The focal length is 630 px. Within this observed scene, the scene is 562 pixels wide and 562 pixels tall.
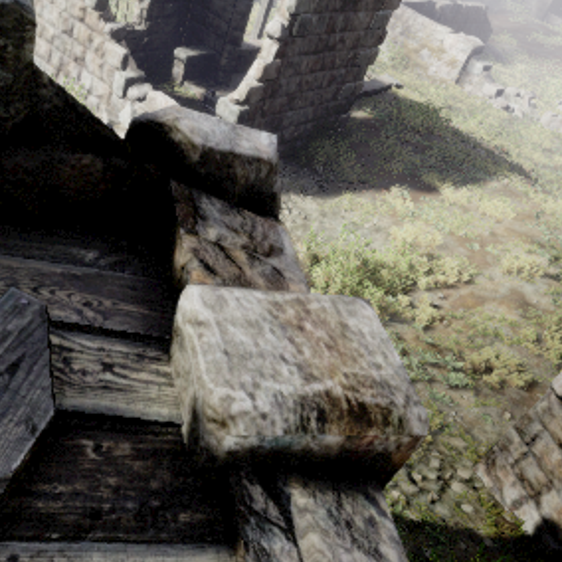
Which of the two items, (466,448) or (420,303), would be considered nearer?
(466,448)

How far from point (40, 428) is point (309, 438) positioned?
782mm

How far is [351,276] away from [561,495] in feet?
17.2

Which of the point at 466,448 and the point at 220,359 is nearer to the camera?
the point at 220,359

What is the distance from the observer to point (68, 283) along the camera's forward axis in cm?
234

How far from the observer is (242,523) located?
169 centimetres

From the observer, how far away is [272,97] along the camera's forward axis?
13870mm

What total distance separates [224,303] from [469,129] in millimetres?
21009

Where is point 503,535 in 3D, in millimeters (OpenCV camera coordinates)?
(2381, 2777, 6835)

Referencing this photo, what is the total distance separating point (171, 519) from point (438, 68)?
30994 mm

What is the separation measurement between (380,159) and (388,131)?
1.94 metres

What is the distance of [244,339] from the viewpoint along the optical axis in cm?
200

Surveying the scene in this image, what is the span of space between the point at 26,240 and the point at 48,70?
1363cm

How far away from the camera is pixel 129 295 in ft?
7.96

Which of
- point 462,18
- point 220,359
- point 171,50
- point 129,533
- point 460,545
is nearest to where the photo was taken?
point 129,533

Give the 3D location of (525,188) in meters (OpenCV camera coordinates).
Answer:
(5.76, -2.08, 16.34)

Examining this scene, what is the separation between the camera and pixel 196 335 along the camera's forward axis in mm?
1965

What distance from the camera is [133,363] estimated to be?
2124mm

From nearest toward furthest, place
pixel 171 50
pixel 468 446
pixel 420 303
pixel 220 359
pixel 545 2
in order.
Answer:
pixel 220 359 < pixel 468 446 < pixel 420 303 < pixel 171 50 < pixel 545 2

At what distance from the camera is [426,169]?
16.4 metres

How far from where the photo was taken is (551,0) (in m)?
64.9

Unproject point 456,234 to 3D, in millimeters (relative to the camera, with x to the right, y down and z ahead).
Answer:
(3501, -852, 13632)

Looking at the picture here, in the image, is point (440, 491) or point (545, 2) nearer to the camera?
point (440, 491)
